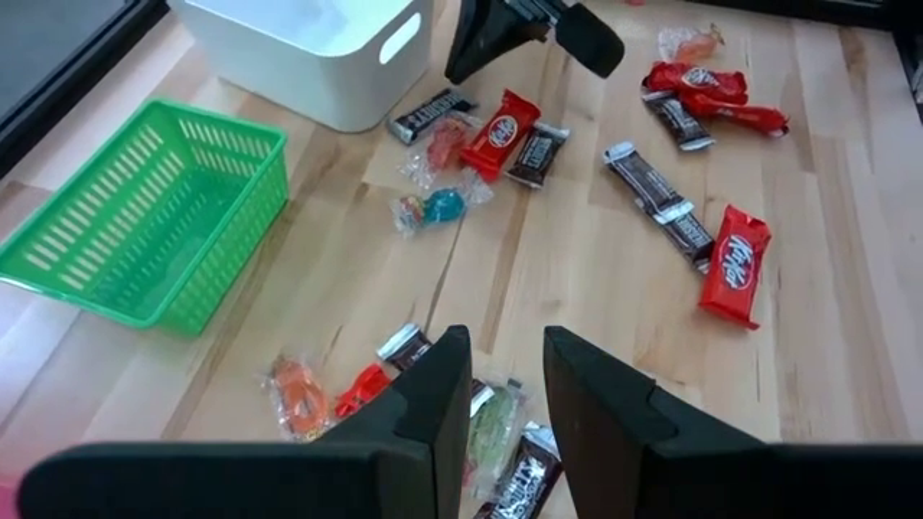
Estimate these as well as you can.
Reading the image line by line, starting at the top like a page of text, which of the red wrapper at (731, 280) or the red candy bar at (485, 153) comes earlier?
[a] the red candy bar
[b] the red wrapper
a
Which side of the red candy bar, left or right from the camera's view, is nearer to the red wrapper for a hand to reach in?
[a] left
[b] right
b
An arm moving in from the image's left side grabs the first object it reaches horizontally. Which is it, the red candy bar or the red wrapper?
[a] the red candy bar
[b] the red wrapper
a
